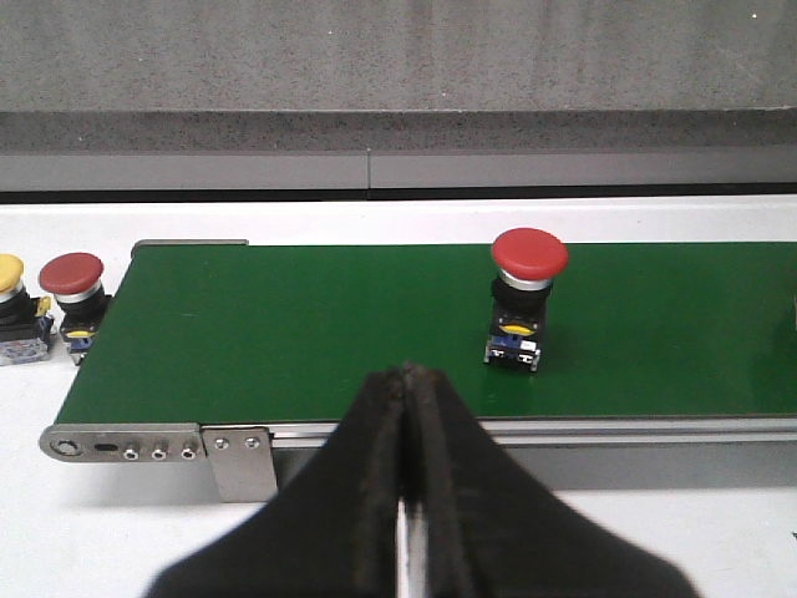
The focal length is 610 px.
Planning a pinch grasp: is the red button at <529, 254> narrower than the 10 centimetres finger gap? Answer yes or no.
yes
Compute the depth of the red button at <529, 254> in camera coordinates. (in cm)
31.7 centimetres
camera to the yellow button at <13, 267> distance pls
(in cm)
39.8 centimetres
